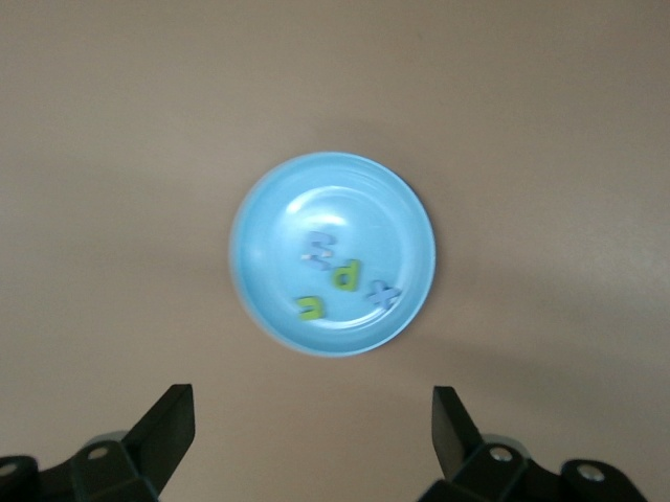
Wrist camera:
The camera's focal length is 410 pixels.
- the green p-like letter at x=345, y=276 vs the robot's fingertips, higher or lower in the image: Higher
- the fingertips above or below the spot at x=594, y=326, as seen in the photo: Below
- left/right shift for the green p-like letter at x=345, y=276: Right 0.018 meters
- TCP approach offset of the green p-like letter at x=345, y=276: 0.250 meters
